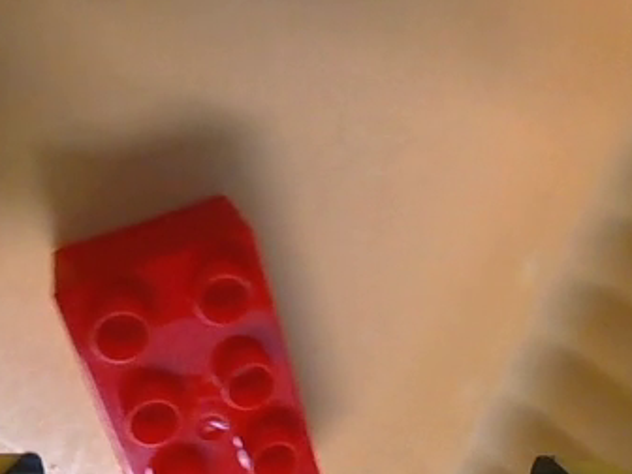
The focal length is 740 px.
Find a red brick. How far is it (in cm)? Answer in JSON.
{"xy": [192, 386], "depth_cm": 11.7}
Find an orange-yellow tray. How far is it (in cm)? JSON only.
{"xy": [484, 57], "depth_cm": 13.5}
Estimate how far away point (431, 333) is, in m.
0.151
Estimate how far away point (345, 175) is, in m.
0.135
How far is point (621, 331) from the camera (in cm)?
14.6
